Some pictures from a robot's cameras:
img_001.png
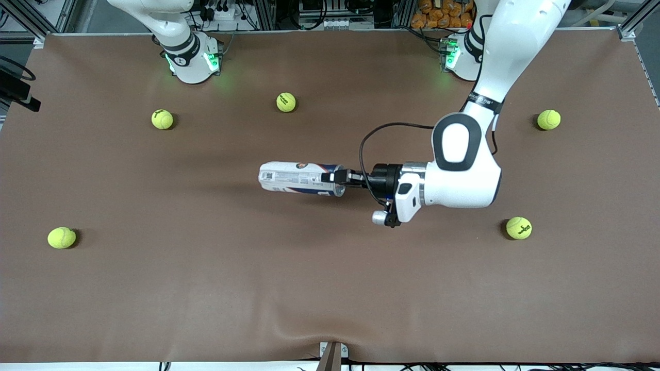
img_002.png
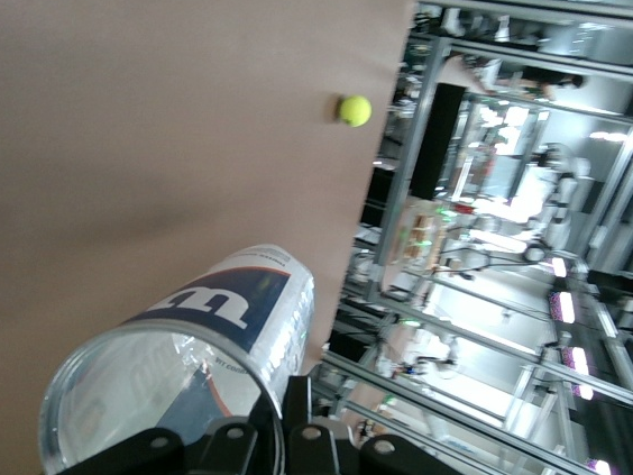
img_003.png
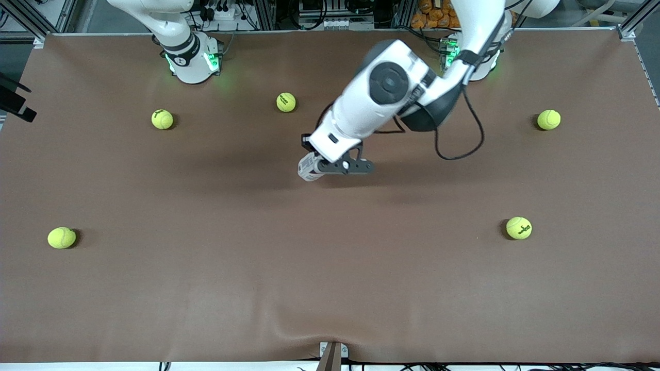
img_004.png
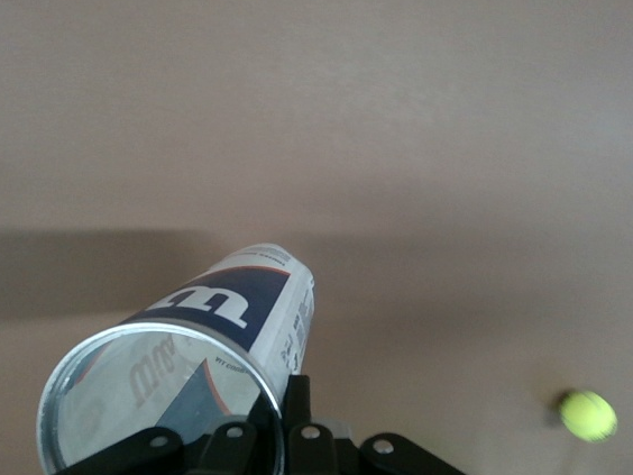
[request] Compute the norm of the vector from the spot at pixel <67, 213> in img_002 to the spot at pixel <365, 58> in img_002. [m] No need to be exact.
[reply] roughly 0.80 metres
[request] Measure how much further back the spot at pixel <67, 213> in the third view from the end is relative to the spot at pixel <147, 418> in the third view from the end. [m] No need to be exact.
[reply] 0.25 metres farther.
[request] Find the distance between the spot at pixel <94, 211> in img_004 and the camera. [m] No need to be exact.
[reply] 0.38 metres from the camera.
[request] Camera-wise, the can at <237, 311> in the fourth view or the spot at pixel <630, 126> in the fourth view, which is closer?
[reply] The can at <237, 311> in the fourth view, by the look of it.
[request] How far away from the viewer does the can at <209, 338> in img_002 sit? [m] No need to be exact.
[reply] That's 0.14 metres.
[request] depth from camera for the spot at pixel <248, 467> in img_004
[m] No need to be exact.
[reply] About 0.10 metres.
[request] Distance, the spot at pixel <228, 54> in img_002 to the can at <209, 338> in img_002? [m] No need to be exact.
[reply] Around 0.53 metres, point to point.
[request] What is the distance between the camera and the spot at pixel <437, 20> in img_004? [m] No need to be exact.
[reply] Maybe 0.44 metres.
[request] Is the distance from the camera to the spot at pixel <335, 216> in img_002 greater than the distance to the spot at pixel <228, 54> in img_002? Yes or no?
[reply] Yes
